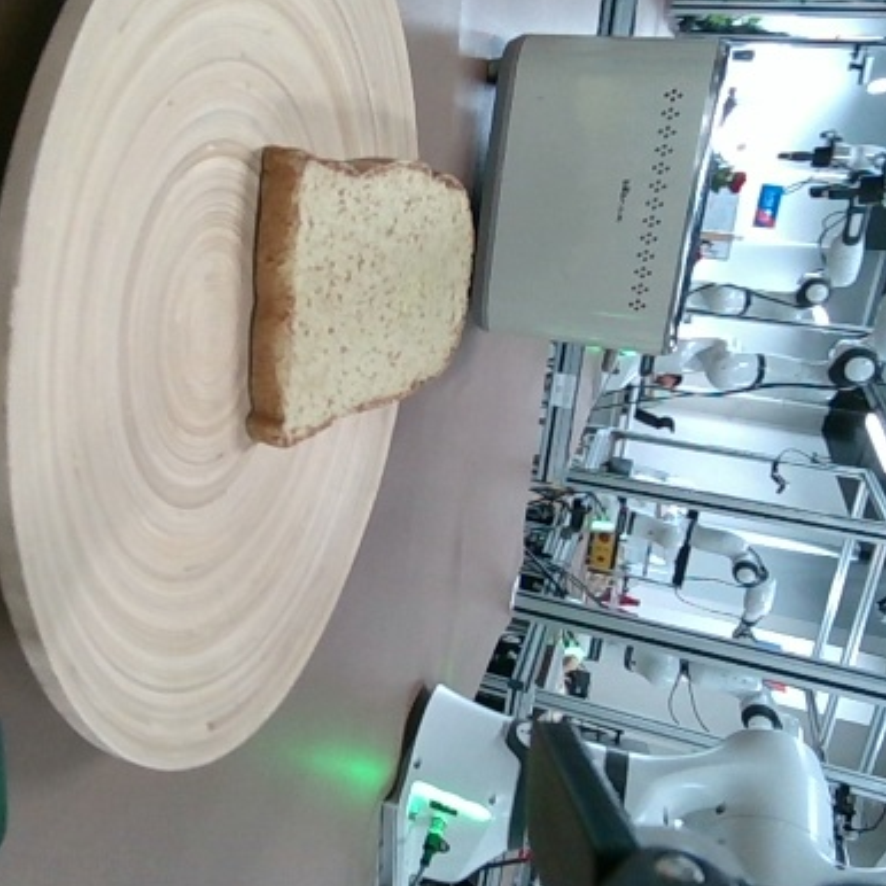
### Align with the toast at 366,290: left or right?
right

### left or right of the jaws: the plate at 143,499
left

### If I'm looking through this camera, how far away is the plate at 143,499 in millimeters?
approximately 294 millimeters

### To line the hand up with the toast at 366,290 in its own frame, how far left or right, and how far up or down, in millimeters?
29 millimeters right, 105 millimeters up

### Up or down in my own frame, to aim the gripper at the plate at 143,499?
up

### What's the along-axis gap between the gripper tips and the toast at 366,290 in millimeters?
approximately 227 millimeters

